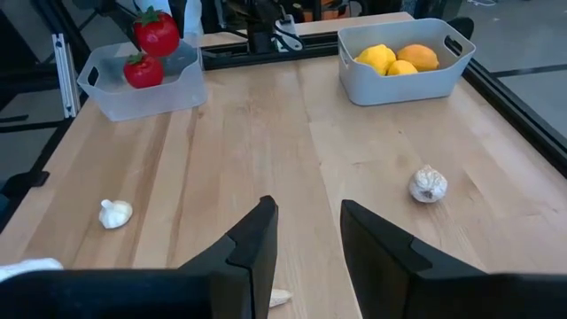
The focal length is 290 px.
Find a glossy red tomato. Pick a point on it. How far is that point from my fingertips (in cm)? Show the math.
Where the fingertips would meet: at (313, 210), depth ≈ 10.9 cm
Glossy red tomato: at (156, 32), depth ≈ 43.6 cm
Ahead = object depth - fingertip depth = 43.6 - 10.9 = 32.7 cm
Right of the fingertips ≈ -20.8 cm
Down from the fingertips ≈ -21.6 cm
Total distance = sqrt(ahead^2 + right^2 + down^2) = sqrt(32.7^2 + (-20.8)^2 + (-21.6)^2) = 44.4 cm
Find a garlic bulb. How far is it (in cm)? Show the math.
Location: (428, 182)
Opposite edges: (415, 173), (439, 198)
Size in pixels = sqrt((439 - 415)^2 + (198 - 173)^2) = 35 px
True size ≈ 3.8 cm
Distance = focal length * true size / size in pixels = 290 * 3.8 / 35 = 31.5 cm
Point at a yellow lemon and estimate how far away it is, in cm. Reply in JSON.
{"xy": [376, 57], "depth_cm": 49.8}
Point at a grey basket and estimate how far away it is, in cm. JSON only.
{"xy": [373, 89], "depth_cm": 45.6}
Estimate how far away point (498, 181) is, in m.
0.363
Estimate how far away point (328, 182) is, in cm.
38.2
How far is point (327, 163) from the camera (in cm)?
40.6
